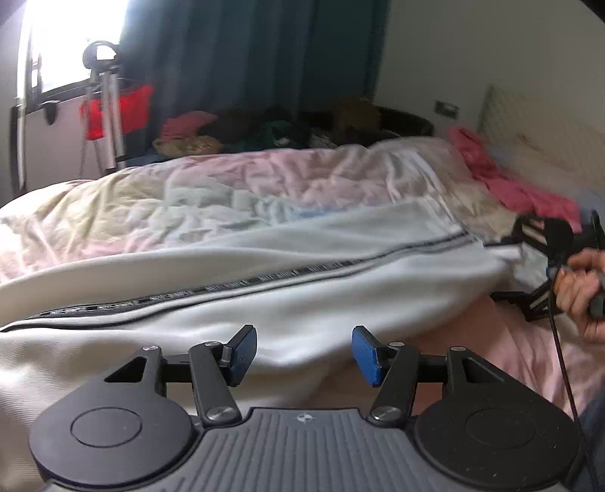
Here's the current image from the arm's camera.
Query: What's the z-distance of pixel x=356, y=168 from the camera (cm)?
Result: Its depth is about 67.4 cm.
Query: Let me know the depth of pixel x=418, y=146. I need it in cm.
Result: It's roughly 81.1 cm from the lens.
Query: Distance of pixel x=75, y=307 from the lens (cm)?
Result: I'd say 20.7 cm.
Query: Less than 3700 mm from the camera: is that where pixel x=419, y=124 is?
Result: yes
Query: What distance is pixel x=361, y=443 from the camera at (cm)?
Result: Roughly 5.0 cm from the viewpoint.
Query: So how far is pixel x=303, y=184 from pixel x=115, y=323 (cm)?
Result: It comes to 46.0 cm.
